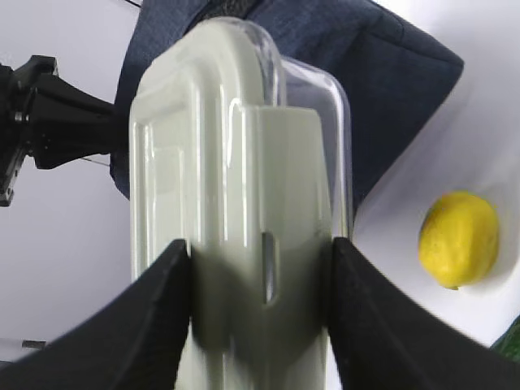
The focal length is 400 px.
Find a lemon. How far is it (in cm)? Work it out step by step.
Position in the image: (459, 231)
Opposite edges: (456, 289), (461, 191)
Size in pixels = √((461 − 456)² + (289 − 191)²) = 98 px
Actual size ≈ 6.9 cm
Depth = focal length × actual size ÷ size in pixels = 400 × 6.9 ÷ 98 = 28.2 cm
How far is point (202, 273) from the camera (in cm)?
10.5
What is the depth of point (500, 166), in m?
0.302
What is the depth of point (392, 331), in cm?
7.3
